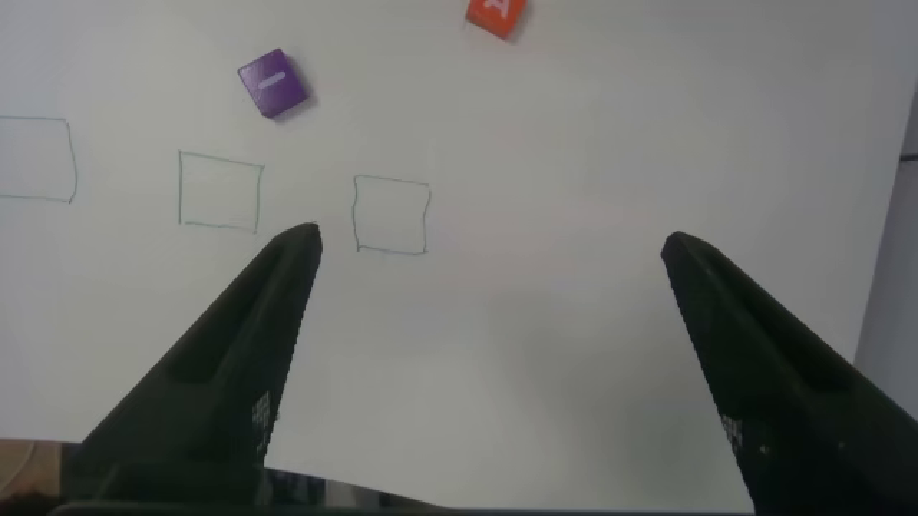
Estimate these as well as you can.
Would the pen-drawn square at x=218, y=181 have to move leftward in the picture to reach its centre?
no
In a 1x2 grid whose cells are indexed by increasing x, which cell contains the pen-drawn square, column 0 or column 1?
column 0
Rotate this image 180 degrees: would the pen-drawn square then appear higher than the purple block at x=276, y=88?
yes
